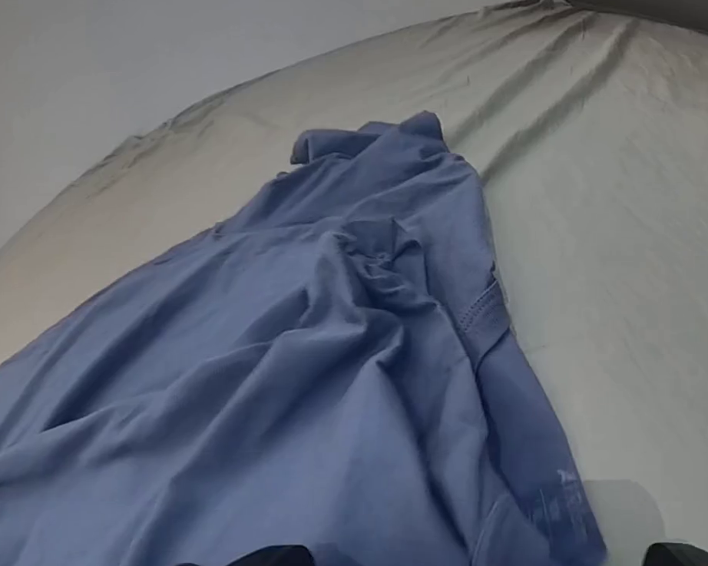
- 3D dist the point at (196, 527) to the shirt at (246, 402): 2.6 inches
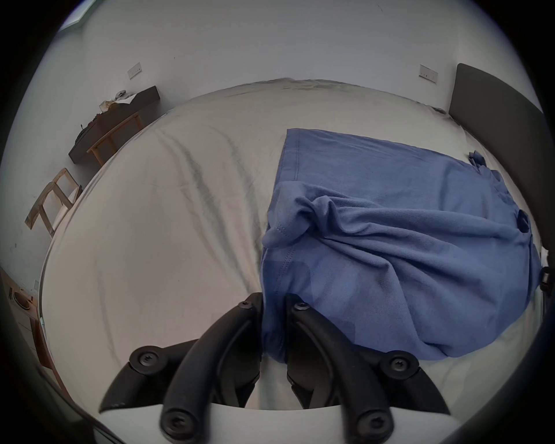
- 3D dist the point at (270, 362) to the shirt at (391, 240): 5.2 inches
